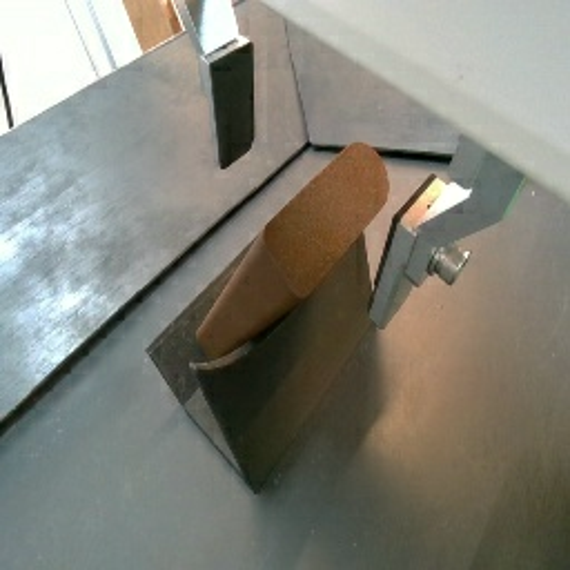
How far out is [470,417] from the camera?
17.8 cm

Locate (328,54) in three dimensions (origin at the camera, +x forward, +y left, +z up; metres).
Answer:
(0.459, -0.066, 0.232)

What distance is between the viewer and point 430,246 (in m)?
0.107

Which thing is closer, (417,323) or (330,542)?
(330,542)

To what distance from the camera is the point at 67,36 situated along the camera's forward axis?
467 millimetres

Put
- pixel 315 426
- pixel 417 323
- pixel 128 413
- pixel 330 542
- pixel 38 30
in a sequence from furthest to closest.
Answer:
pixel 38 30, pixel 128 413, pixel 417 323, pixel 315 426, pixel 330 542

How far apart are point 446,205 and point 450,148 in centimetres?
27.1

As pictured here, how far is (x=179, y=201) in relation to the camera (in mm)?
400

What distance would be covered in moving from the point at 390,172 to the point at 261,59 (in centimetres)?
25.5

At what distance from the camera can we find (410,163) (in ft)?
1.181

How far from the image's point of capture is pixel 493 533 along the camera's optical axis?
0.476 feet

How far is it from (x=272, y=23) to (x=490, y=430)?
1.688ft

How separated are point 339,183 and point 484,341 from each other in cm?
13.0

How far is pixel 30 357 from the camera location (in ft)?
1.034

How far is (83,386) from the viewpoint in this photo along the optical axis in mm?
305

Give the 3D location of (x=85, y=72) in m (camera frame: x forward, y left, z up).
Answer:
(0.482, 0.269, 0.226)

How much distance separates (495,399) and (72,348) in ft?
1.117

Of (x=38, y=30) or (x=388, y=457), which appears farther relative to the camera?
(x=38, y=30)

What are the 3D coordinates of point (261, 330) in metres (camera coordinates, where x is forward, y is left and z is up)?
(0.163, 0.008, -0.015)

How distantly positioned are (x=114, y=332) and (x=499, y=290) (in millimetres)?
329

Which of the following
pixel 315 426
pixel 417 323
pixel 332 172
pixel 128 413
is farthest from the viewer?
pixel 128 413

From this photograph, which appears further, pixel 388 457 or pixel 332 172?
pixel 388 457

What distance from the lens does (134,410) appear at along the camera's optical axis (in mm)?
264
